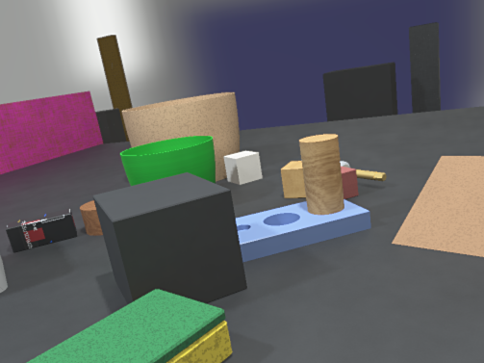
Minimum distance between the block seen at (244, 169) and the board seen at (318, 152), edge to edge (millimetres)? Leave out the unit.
183
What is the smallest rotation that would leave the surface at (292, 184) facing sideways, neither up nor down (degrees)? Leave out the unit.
0
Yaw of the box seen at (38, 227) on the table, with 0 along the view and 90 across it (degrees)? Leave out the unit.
71
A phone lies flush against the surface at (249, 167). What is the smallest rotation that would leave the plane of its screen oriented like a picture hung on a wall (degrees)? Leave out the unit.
0
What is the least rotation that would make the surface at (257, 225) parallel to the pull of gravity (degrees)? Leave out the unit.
90
